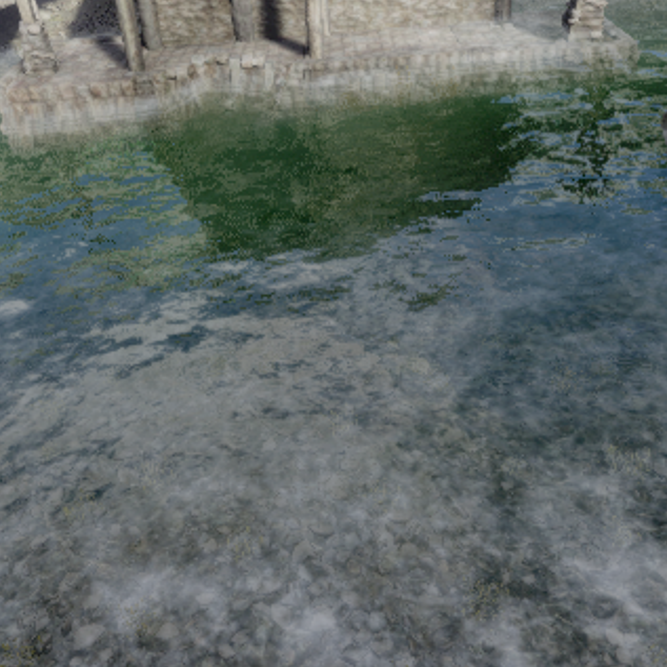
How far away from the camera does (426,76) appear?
16.8 m

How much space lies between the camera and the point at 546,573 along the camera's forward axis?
6.43m

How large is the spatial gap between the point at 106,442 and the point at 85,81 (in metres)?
11.9

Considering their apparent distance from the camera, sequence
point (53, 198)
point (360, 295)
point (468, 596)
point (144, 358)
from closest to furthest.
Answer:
point (468, 596) < point (144, 358) < point (360, 295) < point (53, 198)

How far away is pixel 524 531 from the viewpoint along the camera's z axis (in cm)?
689

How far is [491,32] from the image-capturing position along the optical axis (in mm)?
17929

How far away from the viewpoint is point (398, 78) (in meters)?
16.8

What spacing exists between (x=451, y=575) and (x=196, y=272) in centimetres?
731

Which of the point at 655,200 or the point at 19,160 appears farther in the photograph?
the point at 19,160

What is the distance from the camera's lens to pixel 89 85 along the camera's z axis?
16566 millimetres

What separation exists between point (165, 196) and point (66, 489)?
8.32 meters

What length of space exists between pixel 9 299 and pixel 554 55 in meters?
13.6

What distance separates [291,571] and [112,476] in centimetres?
268

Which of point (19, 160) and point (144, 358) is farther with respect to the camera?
point (19, 160)

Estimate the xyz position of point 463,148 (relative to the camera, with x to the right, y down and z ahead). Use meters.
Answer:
(2.80, -4.08, 14.98)

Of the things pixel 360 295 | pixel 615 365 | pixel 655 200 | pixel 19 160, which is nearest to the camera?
pixel 615 365

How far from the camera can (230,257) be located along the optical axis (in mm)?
12210

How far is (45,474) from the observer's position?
7.99m

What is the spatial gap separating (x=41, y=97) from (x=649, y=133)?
14.4 m

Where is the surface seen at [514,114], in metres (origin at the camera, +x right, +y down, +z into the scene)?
(4.15, -5.12, 16.00)

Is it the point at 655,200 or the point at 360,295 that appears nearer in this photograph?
the point at 360,295

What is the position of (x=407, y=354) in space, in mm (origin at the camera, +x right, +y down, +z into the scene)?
(994, 283, 9560)

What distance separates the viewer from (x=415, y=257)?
11702 mm
